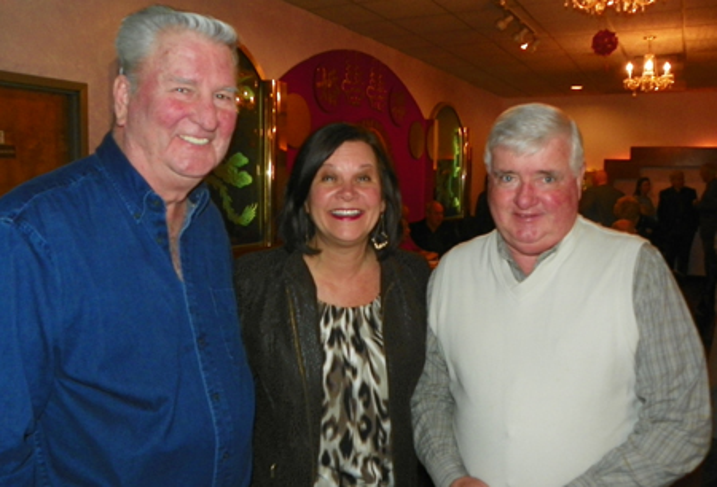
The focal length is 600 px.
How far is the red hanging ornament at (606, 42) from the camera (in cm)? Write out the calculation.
Endpoints: (591, 42), (619, 42)
Real size: about 22.6 cm
Apparent size = 619 - 591 = 28 px
Depth = focal length * real size / apparent size = 600 * 22.6 / 28 = 484.3 cm
